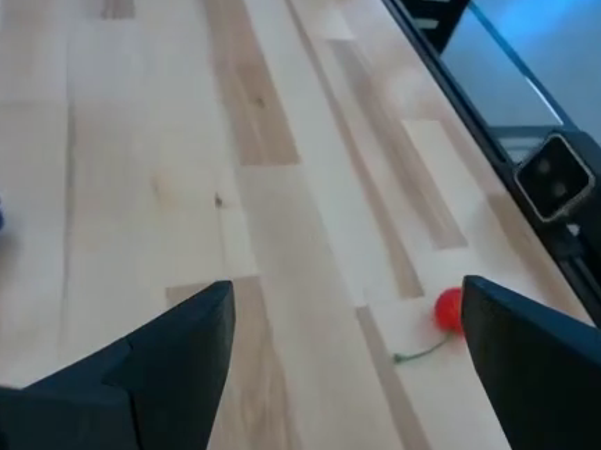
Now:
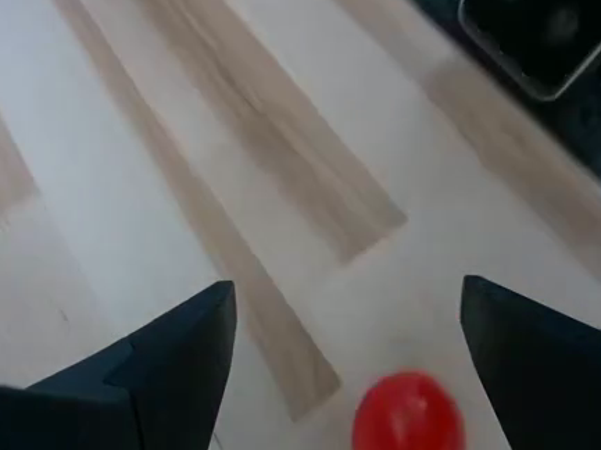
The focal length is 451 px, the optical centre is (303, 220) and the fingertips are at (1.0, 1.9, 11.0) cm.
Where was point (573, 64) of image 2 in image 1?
[559, 208]
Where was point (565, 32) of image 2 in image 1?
[559, 193]
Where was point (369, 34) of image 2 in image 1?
[466, 167]
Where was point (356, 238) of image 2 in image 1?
[442, 242]
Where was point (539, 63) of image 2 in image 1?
[544, 204]
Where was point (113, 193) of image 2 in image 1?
[335, 179]
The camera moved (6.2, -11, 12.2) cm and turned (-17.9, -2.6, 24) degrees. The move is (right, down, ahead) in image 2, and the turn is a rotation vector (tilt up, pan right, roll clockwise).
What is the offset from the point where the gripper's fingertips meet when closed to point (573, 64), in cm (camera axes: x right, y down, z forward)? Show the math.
Match in image 1: (559, 208)
Lens distortion: small
Without the rotation = (559, 208) rotated by (17.9, 2.6, -24) degrees = (552, -63)
Shift in y = -63 − 64 = -127 px
Pixels from centre = -63 − 220 = -283 px
Depth = (focal length × move down − pixels from centre × move ahead) / shift = (451 × (-11) − (-283) × 12.2) / (-127) = (-4961 − (-3452.6)) / (-127) = -1508.4 / (-127) = 11.9 cm
Right of the camera = (x − centre x) × depth / focal length = (573 − 303) × 11.9 / 451 = 7.1 cm
Down from the camera = (y − centre y) × depth / focal length = (64 − 220) × 11.9 / 451 = -4.1 cm
Offset = (right, down, depth) − fingertips = (7.1, -4.1, 11.9) − (1.0, 1.9, 11.0) = (6.1, -6.0, 0.9) cm
Is that point where the fingertips would close? no
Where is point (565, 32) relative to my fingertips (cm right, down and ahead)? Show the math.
Match in image 1: (559, 193)
Lens distortion: small
Without the rotation = (559, 193) rotated by (17.9, 2.6, -24) degrees = (548, -81)
Shift in y = -81 − 32 = -113 px
Pixels from centre = -81 − 220 = -301 px
Depth = (focal length × move down − pixels from centre × move ahead) / shift = (451 × (-11) − (-301) × 12.2) / (-113) = (-4961 − (-3672.2)) / (-113) = -1288.8 / (-113) = 11.4 cm
Right of the camera = (x − centre x) × depth / focal length = (565 − 303) × 11.4 / 451 = 6.6 cm
Down from the camera = (y − centre y) × depth / focal length = (32 − 220) × 11.4 / 451 = -4.8 cm
Offset = (right, down, depth) − fingertips = (6.6, -4.8, 11.4) − (1.0, 1.9, 11.0) = (5.6, -6.7, 0.4) cm
Is that point where the fingertips would close? no
